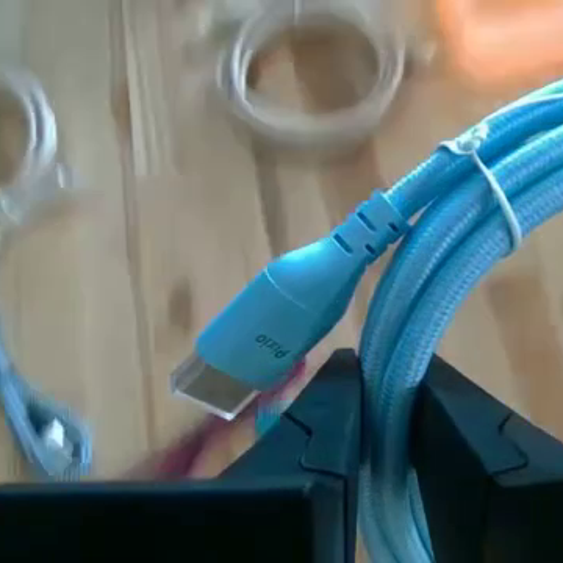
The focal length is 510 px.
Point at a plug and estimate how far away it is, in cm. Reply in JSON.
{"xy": [286, 310], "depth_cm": 10.0}
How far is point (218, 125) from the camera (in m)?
0.387
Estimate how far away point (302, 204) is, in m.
0.360
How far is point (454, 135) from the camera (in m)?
0.372
